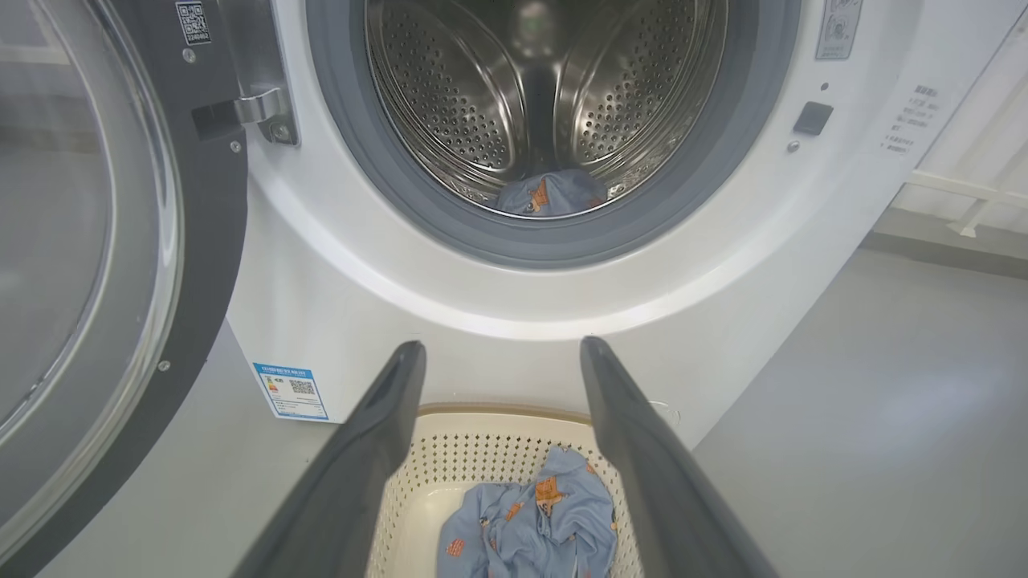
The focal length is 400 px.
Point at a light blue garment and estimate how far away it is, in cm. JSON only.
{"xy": [558, 544], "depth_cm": 40.8}
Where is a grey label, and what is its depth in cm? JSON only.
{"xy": [833, 37], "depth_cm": 25.8}
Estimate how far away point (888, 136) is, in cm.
27.9
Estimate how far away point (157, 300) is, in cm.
17.2
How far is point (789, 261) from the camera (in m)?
0.349
